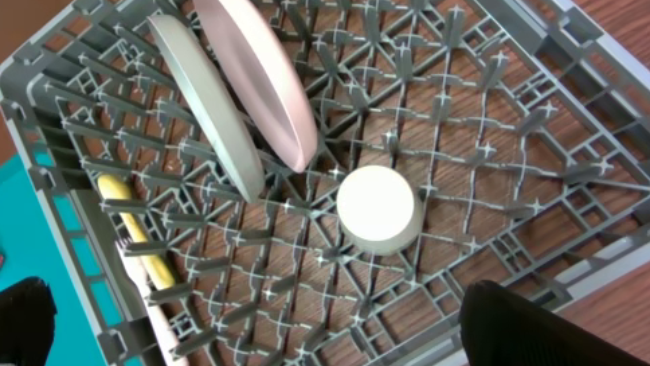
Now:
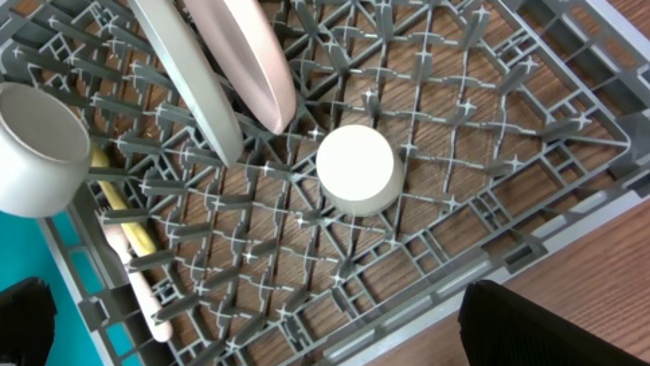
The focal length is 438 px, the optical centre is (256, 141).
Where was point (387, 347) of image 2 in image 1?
out of view
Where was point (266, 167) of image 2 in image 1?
[287, 204]
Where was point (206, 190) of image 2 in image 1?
[225, 224]
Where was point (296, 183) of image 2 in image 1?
[315, 220]
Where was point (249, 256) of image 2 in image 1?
[268, 293]
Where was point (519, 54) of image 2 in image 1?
[537, 96]
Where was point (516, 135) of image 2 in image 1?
[536, 176]
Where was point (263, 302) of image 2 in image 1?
[281, 339]
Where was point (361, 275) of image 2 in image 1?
[380, 314]
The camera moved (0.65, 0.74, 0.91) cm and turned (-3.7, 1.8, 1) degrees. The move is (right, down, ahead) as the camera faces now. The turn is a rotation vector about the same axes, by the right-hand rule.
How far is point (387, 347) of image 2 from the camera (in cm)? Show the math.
Match in image 1: out of view, so can't triangulate
Estimated depth ≈ 32.0 cm
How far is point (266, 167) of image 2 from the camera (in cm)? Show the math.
Match in image 1: (287, 204)
Lens distortion: small
Corrected for the turn = (287, 204) rotated by (3.7, -1.8, -1) degrees = (274, 175)
Shift in x = 274 - 266 = 8 px, too small to triangulate
Estimated depth ≈ 37.6 cm
